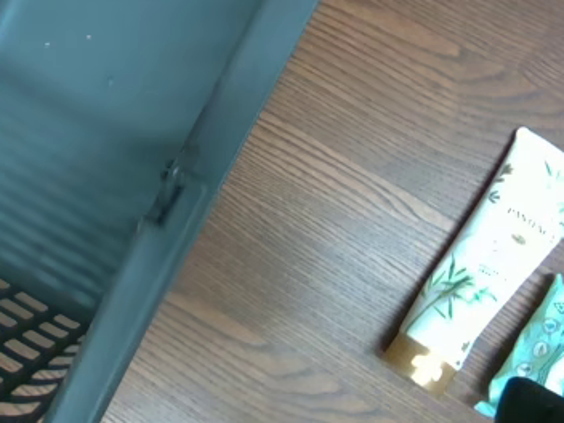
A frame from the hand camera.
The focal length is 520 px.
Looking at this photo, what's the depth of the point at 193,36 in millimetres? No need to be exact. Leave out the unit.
440
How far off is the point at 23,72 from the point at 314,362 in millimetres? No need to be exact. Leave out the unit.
354
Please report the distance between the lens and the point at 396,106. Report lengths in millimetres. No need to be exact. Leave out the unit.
441
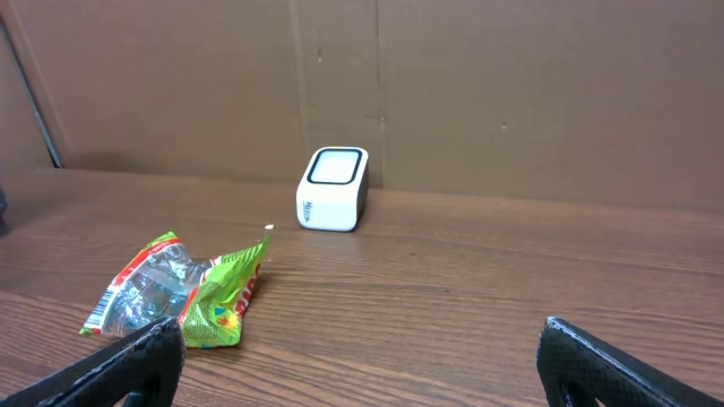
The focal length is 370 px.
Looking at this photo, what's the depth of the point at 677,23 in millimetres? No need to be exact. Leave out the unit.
448
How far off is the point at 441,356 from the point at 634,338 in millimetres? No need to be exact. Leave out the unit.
173
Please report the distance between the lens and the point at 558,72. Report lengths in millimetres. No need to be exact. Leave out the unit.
509
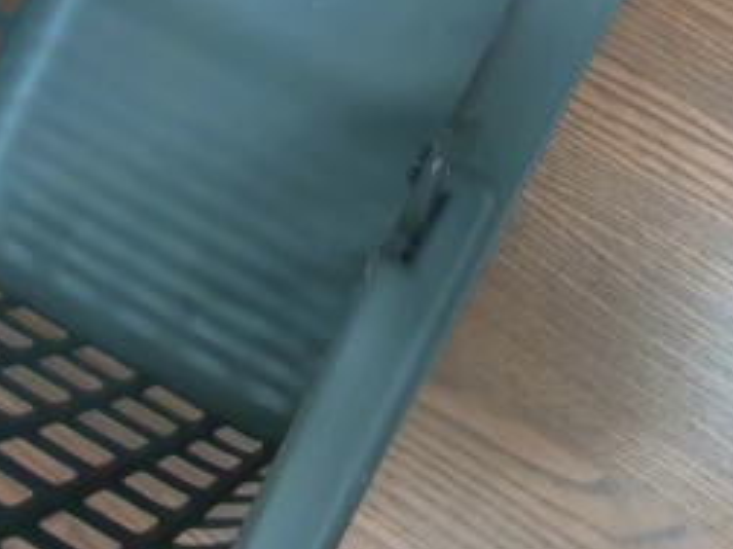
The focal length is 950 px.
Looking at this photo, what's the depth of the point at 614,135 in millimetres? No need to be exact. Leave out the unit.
420
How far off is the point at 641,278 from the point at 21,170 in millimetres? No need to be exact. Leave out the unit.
305
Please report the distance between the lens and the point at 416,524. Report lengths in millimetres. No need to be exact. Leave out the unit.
443
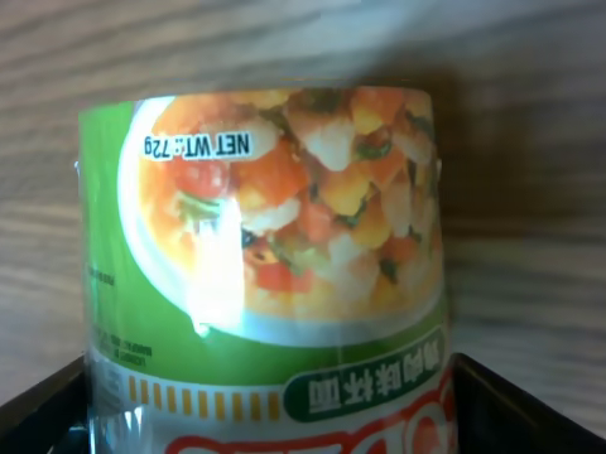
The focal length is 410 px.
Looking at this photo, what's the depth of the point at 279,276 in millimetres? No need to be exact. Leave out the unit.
60
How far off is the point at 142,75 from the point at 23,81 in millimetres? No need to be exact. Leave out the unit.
51
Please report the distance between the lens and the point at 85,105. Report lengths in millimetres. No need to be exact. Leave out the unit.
136
